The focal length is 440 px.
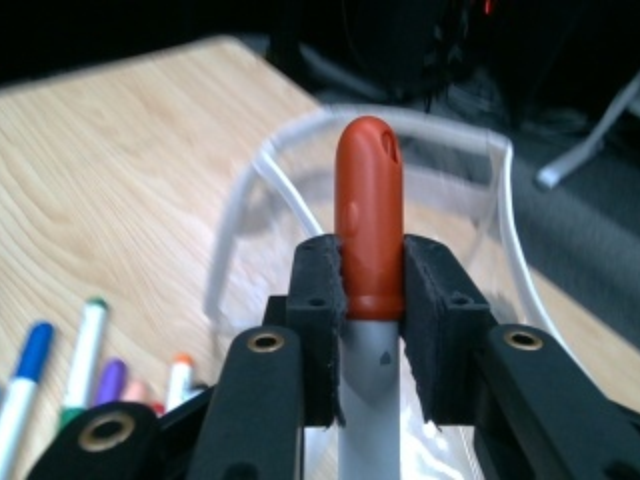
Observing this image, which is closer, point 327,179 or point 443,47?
point 327,179

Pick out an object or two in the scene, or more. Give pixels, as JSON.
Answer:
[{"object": "red-capped marker", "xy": [369, 231]}]

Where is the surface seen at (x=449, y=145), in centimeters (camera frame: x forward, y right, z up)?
(25.9, 7.8, 5.7)

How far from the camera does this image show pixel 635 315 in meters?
1.27

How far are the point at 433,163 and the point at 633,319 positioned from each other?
4.388ft

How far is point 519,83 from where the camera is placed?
160.8cm

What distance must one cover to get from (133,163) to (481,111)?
1697 millimetres

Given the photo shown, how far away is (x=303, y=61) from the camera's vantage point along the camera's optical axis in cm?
171.4

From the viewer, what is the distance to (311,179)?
27.9cm

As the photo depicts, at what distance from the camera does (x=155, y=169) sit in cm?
47.1

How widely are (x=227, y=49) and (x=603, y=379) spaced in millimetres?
629

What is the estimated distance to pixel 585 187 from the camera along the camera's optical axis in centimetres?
162.7

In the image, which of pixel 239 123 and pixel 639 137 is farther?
pixel 639 137

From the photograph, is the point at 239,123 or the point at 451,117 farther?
the point at 451,117

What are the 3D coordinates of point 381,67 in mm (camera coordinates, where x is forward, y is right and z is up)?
(1668, 236, 667)

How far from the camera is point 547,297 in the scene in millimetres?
443

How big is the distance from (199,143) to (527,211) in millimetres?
1303

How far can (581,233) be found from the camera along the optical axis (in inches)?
57.32
